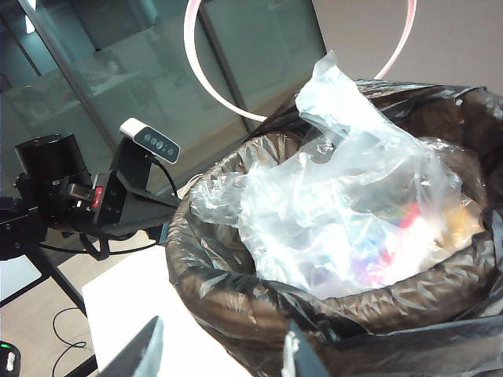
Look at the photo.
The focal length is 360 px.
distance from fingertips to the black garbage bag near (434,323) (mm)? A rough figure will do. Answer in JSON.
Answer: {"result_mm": 91}
